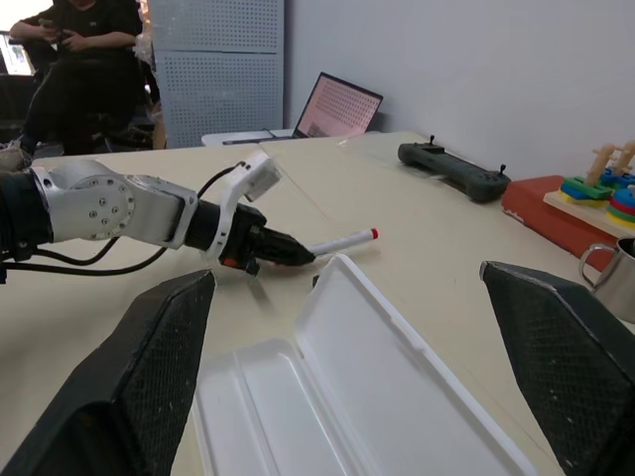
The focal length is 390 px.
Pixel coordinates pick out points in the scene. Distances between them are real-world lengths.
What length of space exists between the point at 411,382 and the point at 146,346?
201mm

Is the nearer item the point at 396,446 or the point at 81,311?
the point at 396,446

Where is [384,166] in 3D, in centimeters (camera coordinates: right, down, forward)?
(13.5, -13.5, 73.7)

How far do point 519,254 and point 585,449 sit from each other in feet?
1.628

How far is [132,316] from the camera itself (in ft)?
0.239

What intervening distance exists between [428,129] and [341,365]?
746 mm

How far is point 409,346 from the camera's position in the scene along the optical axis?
0.235 m

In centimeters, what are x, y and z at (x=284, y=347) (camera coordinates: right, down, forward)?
(-2.4, 9.3, 33.4)

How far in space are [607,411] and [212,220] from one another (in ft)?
1.096

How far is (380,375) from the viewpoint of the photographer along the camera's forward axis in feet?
0.833

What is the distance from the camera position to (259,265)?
0.431 meters

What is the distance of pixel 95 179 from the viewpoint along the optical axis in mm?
290

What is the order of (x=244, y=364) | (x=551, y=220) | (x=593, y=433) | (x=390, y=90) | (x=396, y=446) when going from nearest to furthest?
(x=593, y=433)
(x=396, y=446)
(x=244, y=364)
(x=551, y=220)
(x=390, y=90)

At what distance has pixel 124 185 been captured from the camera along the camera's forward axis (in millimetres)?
305

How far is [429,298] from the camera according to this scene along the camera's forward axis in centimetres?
41.1

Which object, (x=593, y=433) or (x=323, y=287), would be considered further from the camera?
(x=323, y=287)

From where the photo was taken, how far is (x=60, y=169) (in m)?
0.289

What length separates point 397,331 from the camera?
0.244 m

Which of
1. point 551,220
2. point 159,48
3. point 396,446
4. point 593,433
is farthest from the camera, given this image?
point 159,48

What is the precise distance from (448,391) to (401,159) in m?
0.603

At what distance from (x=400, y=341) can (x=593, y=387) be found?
0.184 meters

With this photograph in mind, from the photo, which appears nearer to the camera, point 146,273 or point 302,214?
point 146,273

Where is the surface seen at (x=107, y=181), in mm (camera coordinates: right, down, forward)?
(-156, -43, 295)
